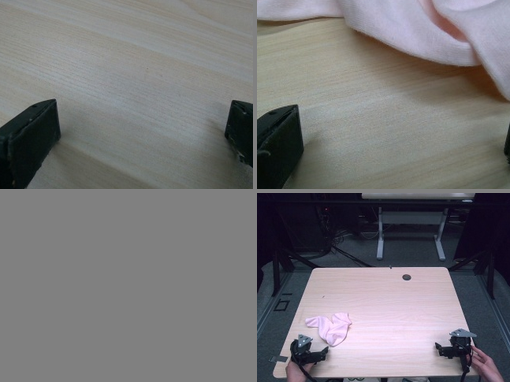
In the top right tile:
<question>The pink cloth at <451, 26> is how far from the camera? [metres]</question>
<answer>Measured from the camera, the pink cloth at <451, 26> is 0.105 metres away.</answer>
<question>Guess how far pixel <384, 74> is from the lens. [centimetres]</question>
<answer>Relative to the camera, pixel <384, 74> sits at a depth of 11.7 centimetres.</answer>
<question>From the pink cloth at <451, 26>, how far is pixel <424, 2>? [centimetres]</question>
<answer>The segment joining the pink cloth at <451, 26> and pixel <424, 2> has a length of 3.1 centimetres.</answer>
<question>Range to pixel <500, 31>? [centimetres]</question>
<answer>Pixel <500, 31> has a depth from the camera of 9.2 centimetres.</answer>
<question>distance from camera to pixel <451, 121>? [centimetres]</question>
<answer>In camera coordinates, pixel <451, 121> has a depth of 10.2 centimetres.</answer>
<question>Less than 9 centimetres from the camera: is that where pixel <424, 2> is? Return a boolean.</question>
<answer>False</answer>
